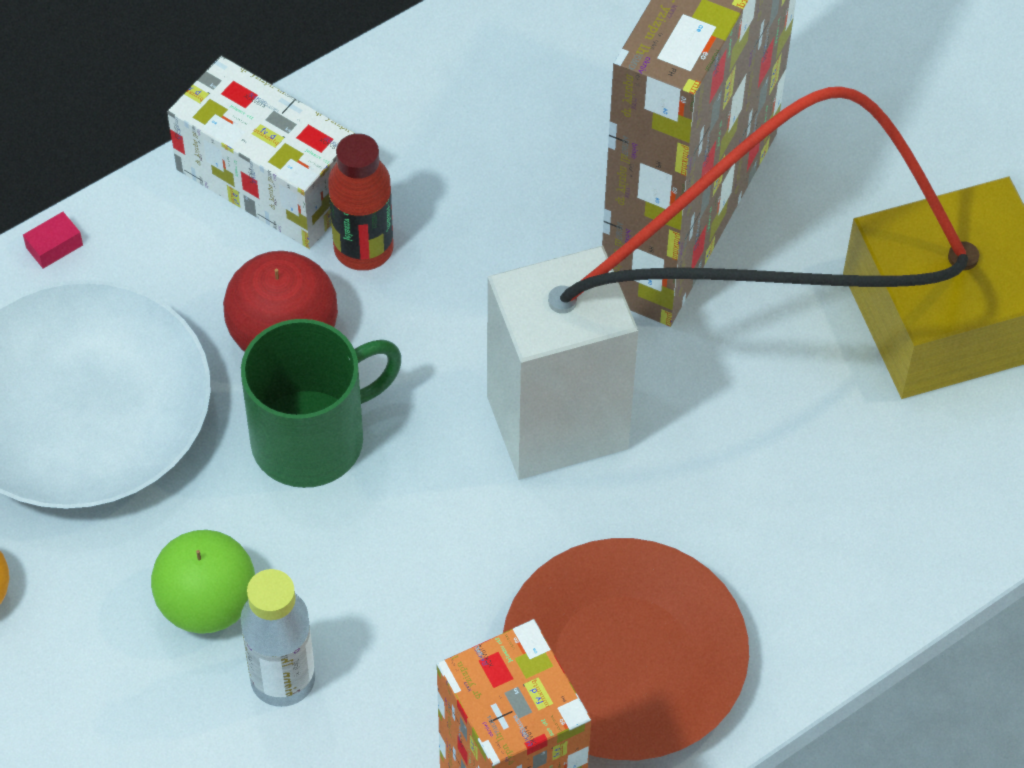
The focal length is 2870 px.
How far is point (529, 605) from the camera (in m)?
1.94
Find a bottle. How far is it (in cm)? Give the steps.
Location: (360, 204)
Edge pixels: (330, 203), (391, 200)
Size in pixels = sqrt((391 - 330)^2 + (203 - 200)^2) = 61 px
Physical size ≈ 4.3 cm
Distance from the camera = focal length * physical size / size in pixels = 2870 * 4.3 / 61 = 202.3 cm
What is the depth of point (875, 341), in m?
2.07
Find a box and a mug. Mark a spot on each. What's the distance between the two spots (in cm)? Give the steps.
Box: at (257, 149), depth ≈ 206.7 cm
Mug: at (307, 384), depth ≈ 203.4 cm
Offset across the image ≈ 17.4 cm
Depth offset = 206.7 - 203.4 = 3.3 cm
Straight-line distance = sqrt(offset across the image^2 + depth offset^2) = sqrt(17.4^2 + 3.3^2) = 17.7 cm
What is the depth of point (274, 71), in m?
2.80
